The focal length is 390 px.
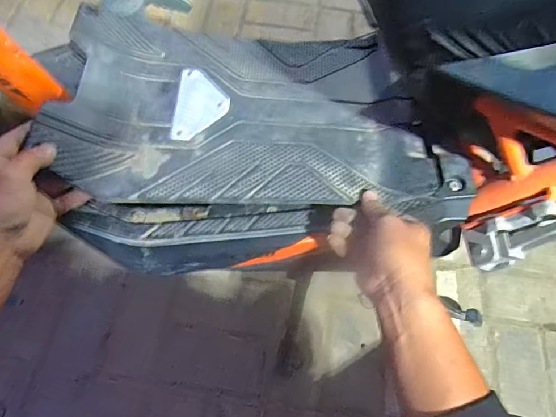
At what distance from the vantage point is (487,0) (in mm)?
229

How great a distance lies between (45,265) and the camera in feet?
2.310

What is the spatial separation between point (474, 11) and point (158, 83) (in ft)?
1.157

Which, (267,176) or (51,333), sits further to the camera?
(51,333)

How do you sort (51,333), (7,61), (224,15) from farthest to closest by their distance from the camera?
(224,15)
(51,333)
(7,61)

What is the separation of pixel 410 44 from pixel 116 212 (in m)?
0.359

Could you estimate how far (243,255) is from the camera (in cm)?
47.1

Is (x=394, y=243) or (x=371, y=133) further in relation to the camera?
(x=371, y=133)

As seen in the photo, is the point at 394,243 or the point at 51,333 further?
the point at 51,333

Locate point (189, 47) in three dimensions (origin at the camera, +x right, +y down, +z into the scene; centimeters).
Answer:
(-11.6, -21.0, 49.9)

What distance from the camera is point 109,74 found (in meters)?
0.439

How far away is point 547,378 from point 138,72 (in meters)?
0.833

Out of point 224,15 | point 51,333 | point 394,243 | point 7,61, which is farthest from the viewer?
point 224,15

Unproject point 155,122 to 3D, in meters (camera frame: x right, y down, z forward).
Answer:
(-0.142, -0.100, 0.443)

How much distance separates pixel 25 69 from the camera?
1.297ft

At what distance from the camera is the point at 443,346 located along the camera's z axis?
0.306 m

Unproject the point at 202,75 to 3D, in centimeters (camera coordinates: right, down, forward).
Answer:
(-9.3, -16.3, 47.1)

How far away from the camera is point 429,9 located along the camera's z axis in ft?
0.820

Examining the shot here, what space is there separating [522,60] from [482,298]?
0.599m

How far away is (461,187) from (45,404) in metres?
0.696

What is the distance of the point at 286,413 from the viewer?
2.171 feet

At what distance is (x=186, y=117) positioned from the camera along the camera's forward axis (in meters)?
0.444

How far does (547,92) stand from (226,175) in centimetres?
28.3
